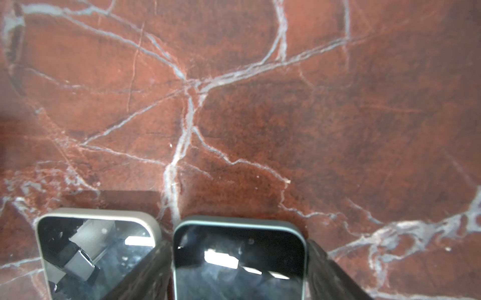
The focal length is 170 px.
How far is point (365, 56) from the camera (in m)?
0.080
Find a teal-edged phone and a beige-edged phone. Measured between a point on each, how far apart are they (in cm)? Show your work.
Teal-edged phone: pixel (238, 260), depth ≈ 9.0 cm
Beige-edged phone: pixel (96, 247), depth ≈ 9.7 cm
Gap across the image ≈ 8.1 cm
Depth gap = 9.7 − 9.0 = 0.7 cm
Total distance = √(gap across the image² + depth gap²) = √(8.1² + 0.7²) = 8.1 cm
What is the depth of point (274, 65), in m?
0.083
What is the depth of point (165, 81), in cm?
8.8
